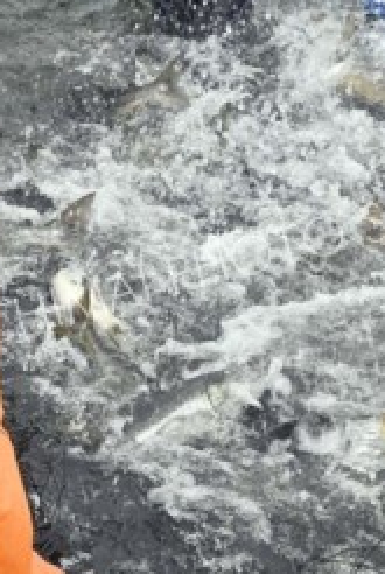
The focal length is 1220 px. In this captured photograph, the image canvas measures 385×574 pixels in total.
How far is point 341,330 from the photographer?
6428mm

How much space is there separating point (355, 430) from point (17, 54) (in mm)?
4427

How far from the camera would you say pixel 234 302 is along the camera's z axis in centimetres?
661

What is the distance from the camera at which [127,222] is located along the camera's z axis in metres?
7.23

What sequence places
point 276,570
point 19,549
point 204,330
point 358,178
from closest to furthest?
point 19,549
point 276,570
point 204,330
point 358,178

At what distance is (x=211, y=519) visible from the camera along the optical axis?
538 centimetres

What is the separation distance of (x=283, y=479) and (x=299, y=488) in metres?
0.09

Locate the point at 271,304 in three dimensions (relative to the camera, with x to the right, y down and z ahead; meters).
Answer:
(0.43, 0.10, 6.60)

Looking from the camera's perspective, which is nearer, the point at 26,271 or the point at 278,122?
the point at 26,271

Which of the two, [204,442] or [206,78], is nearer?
[204,442]

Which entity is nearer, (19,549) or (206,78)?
(19,549)

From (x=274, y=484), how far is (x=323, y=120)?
3.29 m

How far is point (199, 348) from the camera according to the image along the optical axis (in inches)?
249

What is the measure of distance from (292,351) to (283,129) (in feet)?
7.31

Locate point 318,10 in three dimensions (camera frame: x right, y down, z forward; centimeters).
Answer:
(95, -208, 914)

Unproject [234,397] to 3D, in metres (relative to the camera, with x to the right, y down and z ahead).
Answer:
(0.20, 0.53, 5.80)

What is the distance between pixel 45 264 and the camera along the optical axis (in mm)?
6827

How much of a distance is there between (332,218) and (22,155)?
207 centimetres

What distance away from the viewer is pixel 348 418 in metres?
5.85

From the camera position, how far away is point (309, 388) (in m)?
6.04

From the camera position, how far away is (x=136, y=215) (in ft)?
23.9

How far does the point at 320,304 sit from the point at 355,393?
2.39ft

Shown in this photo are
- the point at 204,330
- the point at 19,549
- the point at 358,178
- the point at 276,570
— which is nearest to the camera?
the point at 19,549
